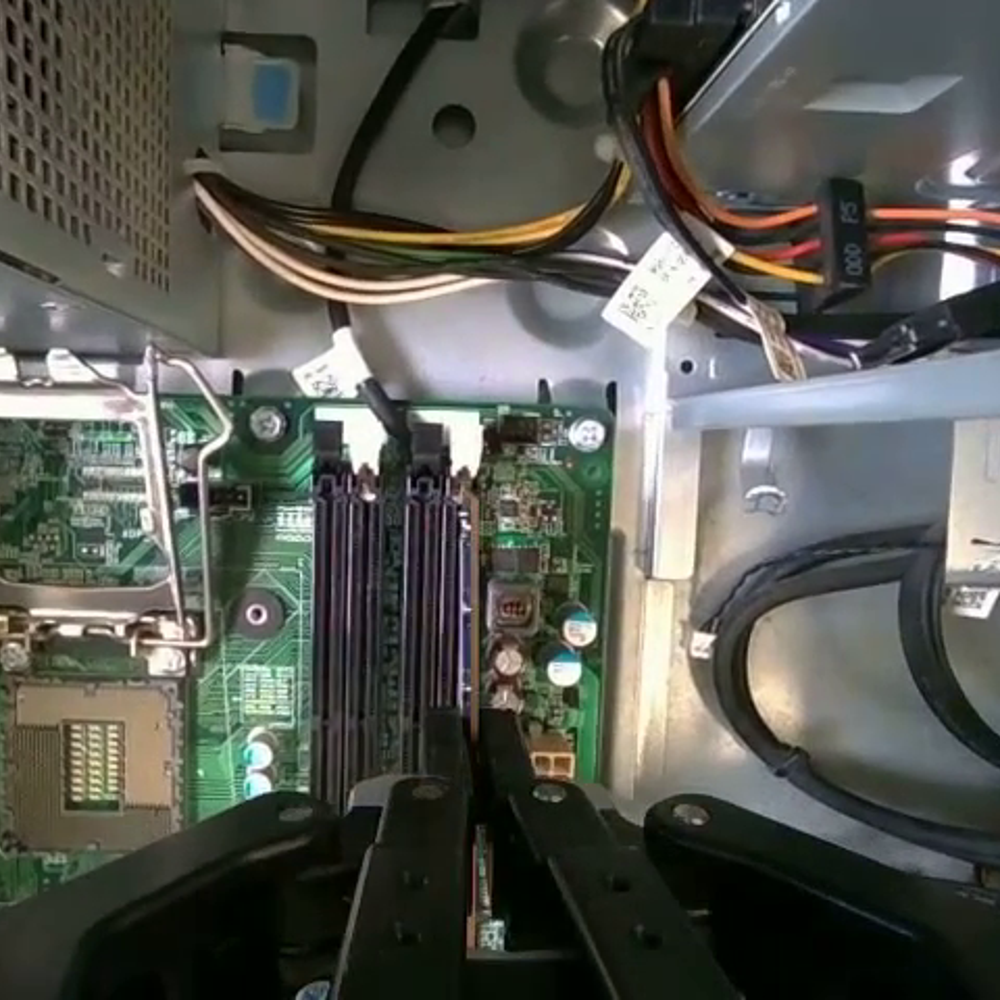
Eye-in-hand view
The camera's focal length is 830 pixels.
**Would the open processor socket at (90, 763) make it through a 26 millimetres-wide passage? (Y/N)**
N

